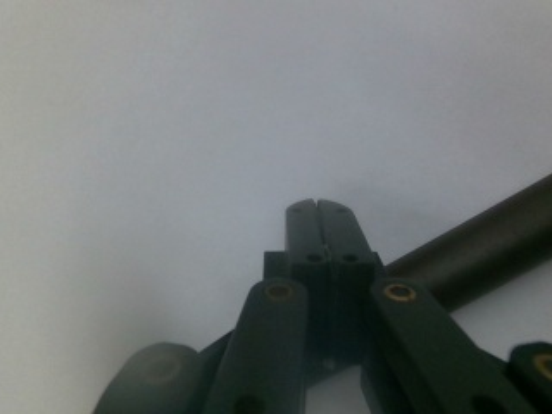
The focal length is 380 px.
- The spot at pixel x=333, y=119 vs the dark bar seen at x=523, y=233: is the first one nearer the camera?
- no
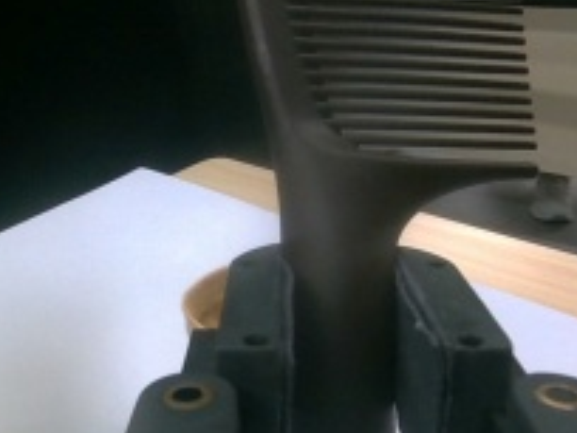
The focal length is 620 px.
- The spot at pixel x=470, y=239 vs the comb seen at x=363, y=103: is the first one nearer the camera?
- no
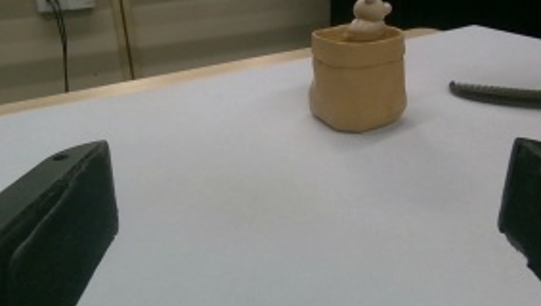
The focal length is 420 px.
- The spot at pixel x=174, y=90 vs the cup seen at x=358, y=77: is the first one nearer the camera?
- no
